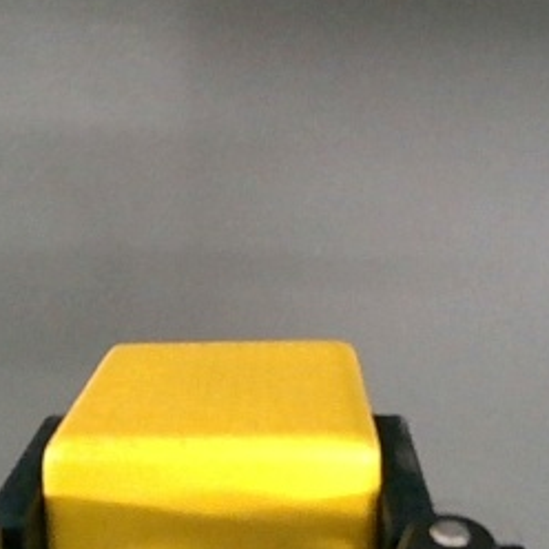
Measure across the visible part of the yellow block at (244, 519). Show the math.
Real size ≈ 4.8 cm
Edge pixels: (49, 519), (375, 519)
Size in pixels = 375 − 49 = 326 px
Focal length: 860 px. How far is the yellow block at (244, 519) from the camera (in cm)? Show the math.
Depth = focal length × real size / size in pixels = 860 × 4.8 / 326 = 12.7 cm
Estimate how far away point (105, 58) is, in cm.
39.7
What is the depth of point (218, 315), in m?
0.414
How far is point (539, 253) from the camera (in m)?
0.398
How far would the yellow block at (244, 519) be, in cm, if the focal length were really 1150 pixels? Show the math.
Depth = focal length × real size / size in pixels = 1150 × 4.8 / 326 = 16.9 cm
